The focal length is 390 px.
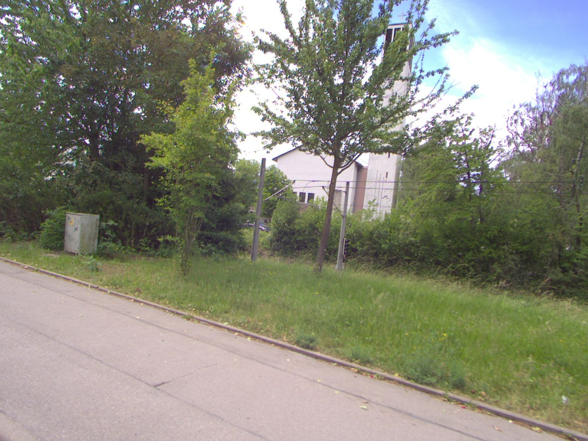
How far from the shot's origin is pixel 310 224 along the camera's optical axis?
3616 cm

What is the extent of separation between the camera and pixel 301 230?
36919 mm

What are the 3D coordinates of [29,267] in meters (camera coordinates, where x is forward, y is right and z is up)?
(7.88, -5.41, -0.93)

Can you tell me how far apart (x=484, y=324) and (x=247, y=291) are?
12.1 feet

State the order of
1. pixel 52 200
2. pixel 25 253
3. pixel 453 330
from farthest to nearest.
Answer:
1. pixel 52 200
2. pixel 25 253
3. pixel 453 330

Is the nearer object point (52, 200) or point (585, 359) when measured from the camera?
point (585, 359)

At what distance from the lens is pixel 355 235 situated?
33.6 meters

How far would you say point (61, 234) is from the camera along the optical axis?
10.5m

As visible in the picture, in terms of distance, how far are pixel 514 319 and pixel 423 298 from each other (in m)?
1.77

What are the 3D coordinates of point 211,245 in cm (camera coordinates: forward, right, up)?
(1336, -283, -82)

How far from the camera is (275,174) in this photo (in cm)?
5925

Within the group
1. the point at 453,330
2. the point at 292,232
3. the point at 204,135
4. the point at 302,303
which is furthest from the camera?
the point at 292,232

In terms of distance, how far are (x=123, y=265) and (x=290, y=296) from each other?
192 inches

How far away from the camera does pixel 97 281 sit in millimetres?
7232

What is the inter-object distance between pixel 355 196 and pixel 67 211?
5820cm

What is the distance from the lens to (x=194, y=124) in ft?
23.5

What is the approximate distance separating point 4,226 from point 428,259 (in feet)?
83.9

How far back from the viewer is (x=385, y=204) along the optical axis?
216 feet

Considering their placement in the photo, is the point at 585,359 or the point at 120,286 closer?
the point at 585,359

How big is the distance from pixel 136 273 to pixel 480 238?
25.0 m

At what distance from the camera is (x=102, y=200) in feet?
39.5

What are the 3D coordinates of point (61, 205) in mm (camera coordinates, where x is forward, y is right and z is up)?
(12506, -7484, 472)
